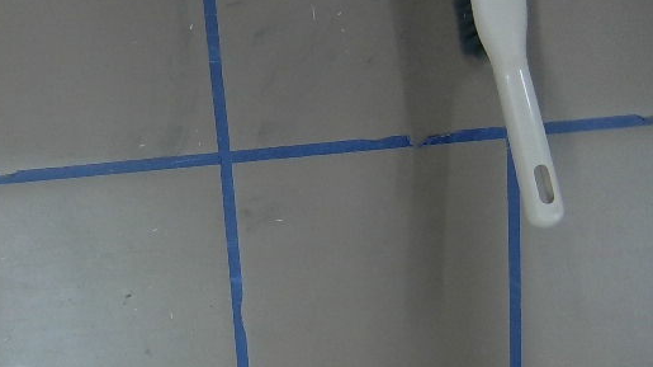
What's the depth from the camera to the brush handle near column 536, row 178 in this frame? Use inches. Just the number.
16.3

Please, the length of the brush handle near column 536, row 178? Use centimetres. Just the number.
11.9

